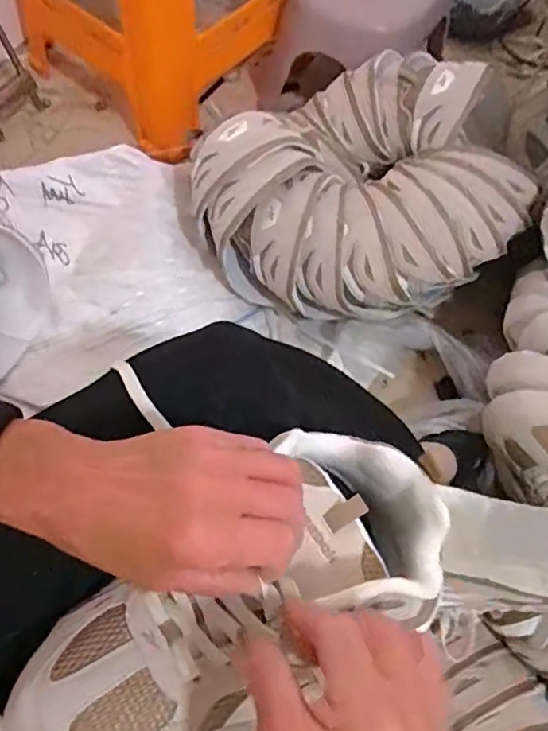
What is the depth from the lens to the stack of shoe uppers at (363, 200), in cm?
72.9
